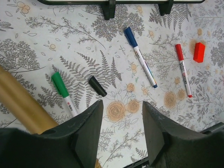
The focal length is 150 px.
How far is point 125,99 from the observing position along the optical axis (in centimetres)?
30.4

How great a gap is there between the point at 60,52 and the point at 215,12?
488 millimetres

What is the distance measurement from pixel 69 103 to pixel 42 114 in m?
0.043

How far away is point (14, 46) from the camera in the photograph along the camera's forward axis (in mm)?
231

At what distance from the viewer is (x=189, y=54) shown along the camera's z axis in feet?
1.286

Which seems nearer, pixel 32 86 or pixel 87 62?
pixel 32 86

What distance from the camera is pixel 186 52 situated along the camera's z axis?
388 millimetres

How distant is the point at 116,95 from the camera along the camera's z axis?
29.6cm

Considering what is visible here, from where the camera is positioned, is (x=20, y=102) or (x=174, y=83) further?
(x=174, y=83)

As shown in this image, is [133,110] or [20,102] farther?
[133,110]

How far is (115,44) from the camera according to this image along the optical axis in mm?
299

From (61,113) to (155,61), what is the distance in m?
0.228

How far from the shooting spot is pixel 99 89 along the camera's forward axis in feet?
0.891

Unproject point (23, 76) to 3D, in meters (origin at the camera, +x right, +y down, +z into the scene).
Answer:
(-0.130, -0.012, 0.233)

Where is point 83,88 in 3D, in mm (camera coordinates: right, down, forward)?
(-49, 9, 270)

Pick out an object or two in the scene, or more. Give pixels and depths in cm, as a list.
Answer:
- green marker [63, 91]: 24.7 cm
- blue marker [141, 60]: 31.5 cm
- red marker [183, 70]: 36.8 cm
- small black cap [97, 86]: 27.0 cm

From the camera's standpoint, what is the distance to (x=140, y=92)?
1.049ft
